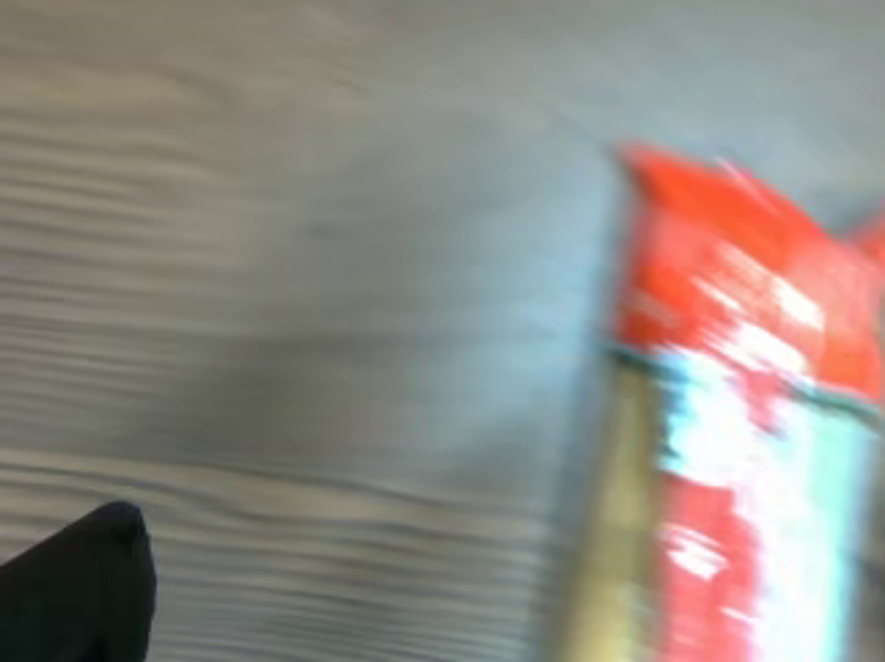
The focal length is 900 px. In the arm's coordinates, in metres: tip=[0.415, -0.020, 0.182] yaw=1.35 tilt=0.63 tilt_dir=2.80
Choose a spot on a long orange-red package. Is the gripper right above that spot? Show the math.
Long orange-red package: pixel (707, 602)
Spot straight below the gripper: (477, 444)
Error right in the picture ≈ 0.064 m
Error up in the picture ≈ -0.041 m
Picture right, in the arm's axes = (cos(yaw), sin(yaw)) = (cos(1.35), sin(1.35)) = (0.219, 0.976)
Picture up, in the arm's axes = (-sin(yaw), cos(yaw)) = (-0.976, 0.219)
Move = error right · picture right + error up · picture up = 0.064 · (0.219, 0.976) + (-0.041) · (-0.976, 0.219) = (0.054, 0.053) m
New position = tip + move = (0.415, -0.020) + (0.054, 0.053) = (0.469, 0.033) m
Distance to move = √(0.054² + 0.053²) = 0.076 m
Lined up (within 0.02 m)? 0.076 ≥ 0.02, so no
